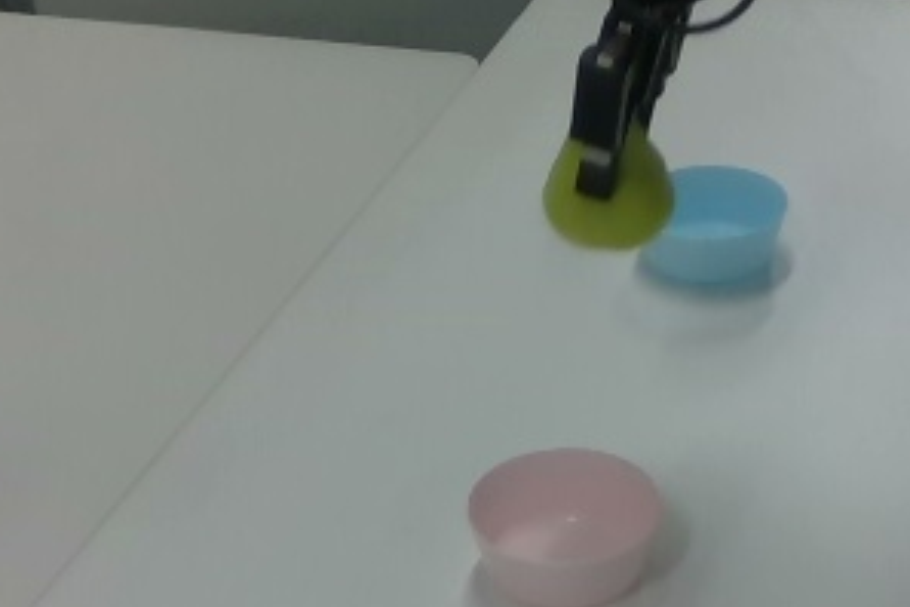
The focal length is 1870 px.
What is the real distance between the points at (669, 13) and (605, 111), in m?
0.08
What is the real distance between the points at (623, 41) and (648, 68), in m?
0.03
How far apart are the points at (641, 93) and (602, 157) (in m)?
0.04
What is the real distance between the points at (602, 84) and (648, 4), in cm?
4.8
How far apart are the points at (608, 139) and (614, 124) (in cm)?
1.0
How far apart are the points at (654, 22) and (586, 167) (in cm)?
8.9
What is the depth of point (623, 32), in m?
1.01
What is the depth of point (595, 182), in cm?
106.3
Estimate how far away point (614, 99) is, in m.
1.00
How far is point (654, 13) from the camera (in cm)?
101.1
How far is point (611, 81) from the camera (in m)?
0.99
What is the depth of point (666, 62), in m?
1.07
